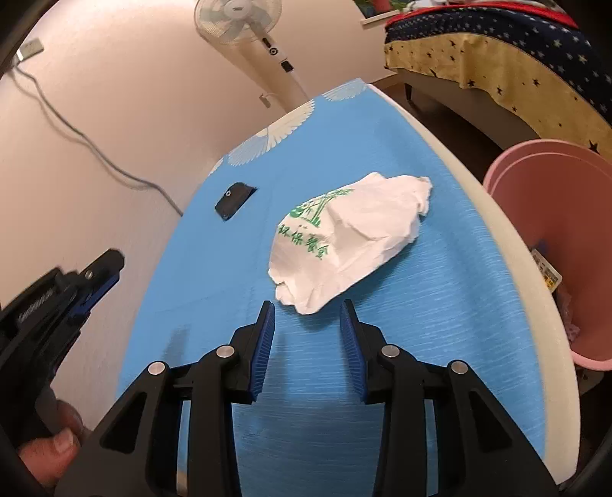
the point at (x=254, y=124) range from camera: 915 mm
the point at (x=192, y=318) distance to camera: 233 mm
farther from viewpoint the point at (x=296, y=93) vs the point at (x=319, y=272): the point at (x=296, y=93)
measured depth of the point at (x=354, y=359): 82 mm
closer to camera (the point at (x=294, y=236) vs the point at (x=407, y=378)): the point at (x=407, y=378)
